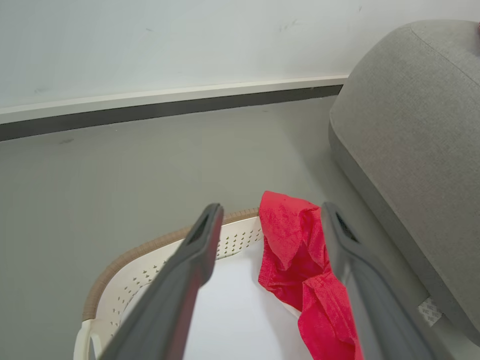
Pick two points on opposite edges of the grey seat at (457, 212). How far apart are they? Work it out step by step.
Real size: about 51.6 cm
Edges: (457, 21), (457, 327)
Size in pixels = 327 - 21 = 306 px
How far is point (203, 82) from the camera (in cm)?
56.2
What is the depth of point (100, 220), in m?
0.426
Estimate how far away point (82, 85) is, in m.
0.449
